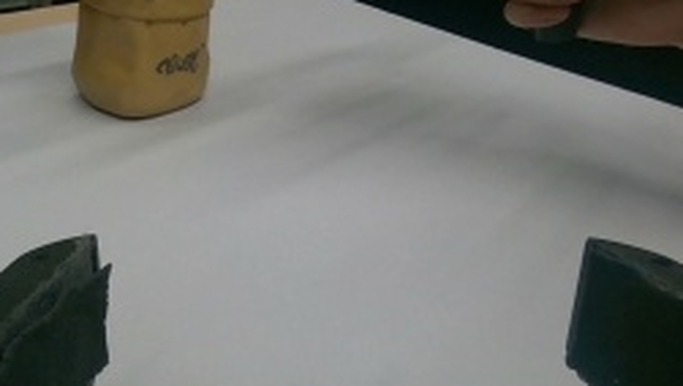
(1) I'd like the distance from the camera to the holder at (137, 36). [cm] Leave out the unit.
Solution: 32.5
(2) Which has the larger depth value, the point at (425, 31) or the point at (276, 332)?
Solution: point at (425, 31)
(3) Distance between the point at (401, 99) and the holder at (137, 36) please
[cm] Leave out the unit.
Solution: 20.6
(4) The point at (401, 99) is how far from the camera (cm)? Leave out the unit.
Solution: 45.6
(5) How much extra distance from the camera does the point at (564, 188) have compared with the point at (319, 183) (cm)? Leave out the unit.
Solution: 5.4
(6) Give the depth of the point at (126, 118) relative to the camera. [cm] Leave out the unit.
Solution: 34.9
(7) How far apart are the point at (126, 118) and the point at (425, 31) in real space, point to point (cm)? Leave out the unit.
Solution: 36.5
